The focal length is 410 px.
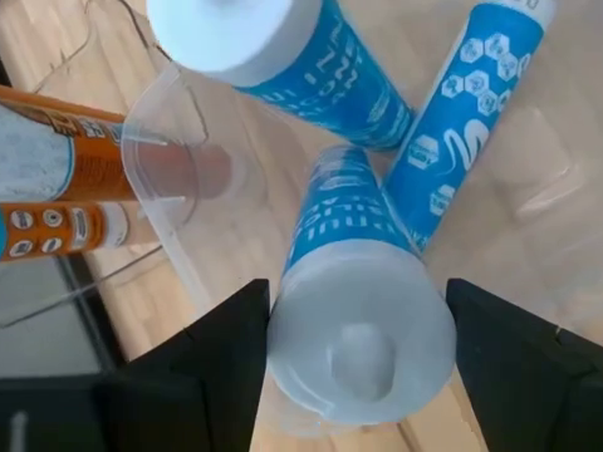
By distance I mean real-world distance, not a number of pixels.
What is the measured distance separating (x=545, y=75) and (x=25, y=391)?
319 mm

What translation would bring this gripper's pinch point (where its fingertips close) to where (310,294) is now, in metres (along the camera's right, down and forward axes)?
(-0.014, -0.003, -0.006)

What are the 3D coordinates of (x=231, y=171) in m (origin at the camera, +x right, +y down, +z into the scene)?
(-0.059, -0.047, 0.354)

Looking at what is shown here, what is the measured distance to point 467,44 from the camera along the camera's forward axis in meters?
0.236

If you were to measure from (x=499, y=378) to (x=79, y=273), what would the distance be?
45.3 centimetres

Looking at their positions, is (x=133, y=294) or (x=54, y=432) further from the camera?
(x=133, y=294)

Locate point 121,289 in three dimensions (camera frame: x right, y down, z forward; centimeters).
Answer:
(-18.6, 6.6, 42.8)

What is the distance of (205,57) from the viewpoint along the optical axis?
0.109 m

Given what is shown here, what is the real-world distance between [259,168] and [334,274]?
0.266 meters

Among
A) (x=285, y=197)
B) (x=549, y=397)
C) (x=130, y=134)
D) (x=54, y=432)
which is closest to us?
(x=54, y=432)

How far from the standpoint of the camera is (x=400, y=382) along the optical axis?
10.3 centimetres

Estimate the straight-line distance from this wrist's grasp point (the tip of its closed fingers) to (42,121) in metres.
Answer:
0.181

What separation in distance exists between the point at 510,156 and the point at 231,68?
235mm

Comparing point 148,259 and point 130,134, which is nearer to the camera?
point 130,134

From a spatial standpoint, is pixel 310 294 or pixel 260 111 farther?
pixel 260 111

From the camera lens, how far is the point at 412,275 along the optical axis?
0.102 metres

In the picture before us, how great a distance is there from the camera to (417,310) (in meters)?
0.100

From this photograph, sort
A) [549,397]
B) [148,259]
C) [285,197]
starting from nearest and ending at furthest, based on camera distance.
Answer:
[549,397]
[285,197]
[148,259]

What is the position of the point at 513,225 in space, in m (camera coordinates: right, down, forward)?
(0.149, 0.000, 0.277)

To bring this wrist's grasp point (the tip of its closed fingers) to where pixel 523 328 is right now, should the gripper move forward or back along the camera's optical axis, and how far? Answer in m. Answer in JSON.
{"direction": "back", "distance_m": 0.035}

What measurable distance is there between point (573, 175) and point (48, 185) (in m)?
0.311

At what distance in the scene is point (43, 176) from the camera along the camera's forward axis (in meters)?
0.200

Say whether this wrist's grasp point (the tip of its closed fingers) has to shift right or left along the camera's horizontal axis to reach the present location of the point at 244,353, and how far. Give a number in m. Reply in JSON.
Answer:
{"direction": "left", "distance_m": 0.027}

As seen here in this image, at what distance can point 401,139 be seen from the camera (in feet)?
0.860

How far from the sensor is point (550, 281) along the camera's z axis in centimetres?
26.9

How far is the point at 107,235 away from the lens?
1.306 feet
